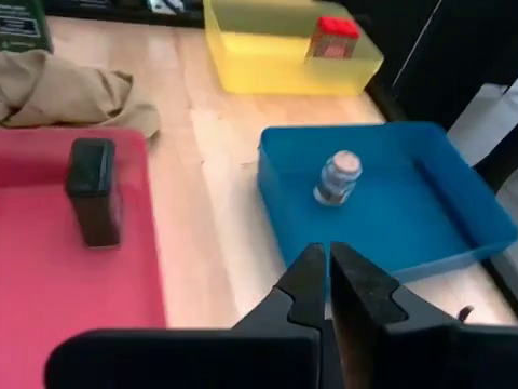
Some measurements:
If this photo were printed mirror-reversed across a two-page spread, which page would the small jar at <341, 172> be on, left or right? Return JSON. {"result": "left"}
Of the two upright gridlines in a rule-of-thirds overlay, which one, left or right, is closer to the small jar at <341, 172>? Return JSON. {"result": "right"}
